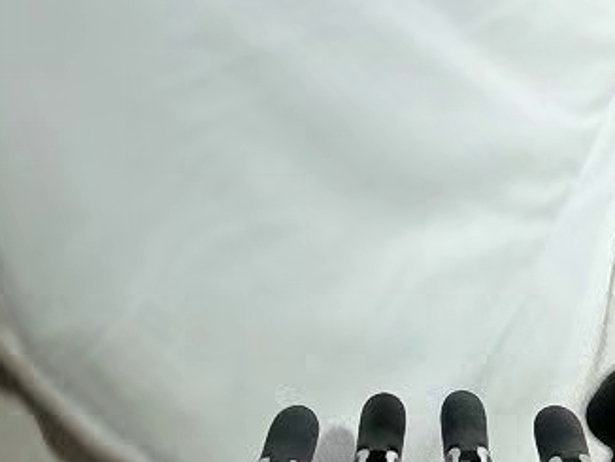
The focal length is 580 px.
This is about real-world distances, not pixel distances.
* **distance from pixel [257, 361] to pixel [219, 219]:** 8 cm
* **distance from pixel [614, 344] to pixel [219, 195]:** 23 cm
* **distance from pixel [266, 400] to pixel [329, 359]:** 3 cm
* **camera range to pixel [138, 138]:** 32 cm
